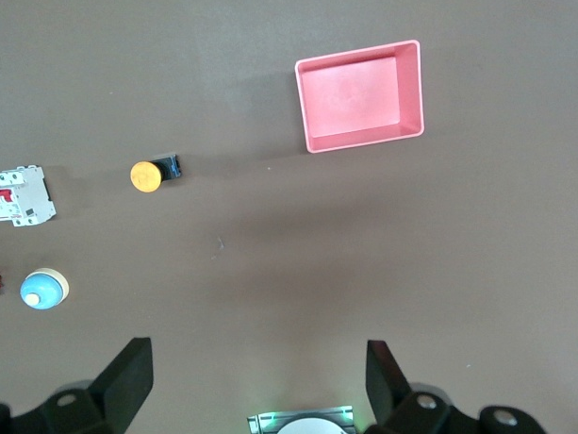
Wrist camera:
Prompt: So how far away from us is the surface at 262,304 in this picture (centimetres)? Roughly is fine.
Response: 61 centimetres

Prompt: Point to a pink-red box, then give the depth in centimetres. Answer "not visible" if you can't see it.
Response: 360,94, 50 centimetres

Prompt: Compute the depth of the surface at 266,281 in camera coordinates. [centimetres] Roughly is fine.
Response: 59 centimetres

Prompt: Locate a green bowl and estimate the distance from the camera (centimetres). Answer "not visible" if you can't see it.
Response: not visible

